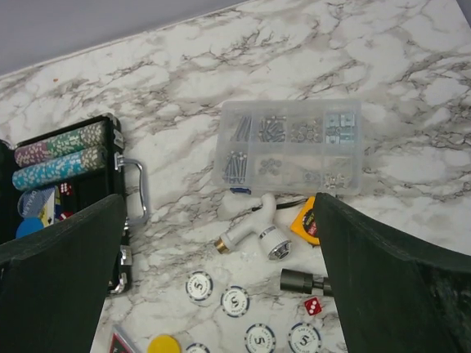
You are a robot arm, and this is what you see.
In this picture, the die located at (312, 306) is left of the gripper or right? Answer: right
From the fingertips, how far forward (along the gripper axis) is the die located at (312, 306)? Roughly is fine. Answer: about 3 centimeters
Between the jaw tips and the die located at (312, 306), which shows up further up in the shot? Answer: the jaw tips
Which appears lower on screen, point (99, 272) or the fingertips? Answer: point (99, 272)
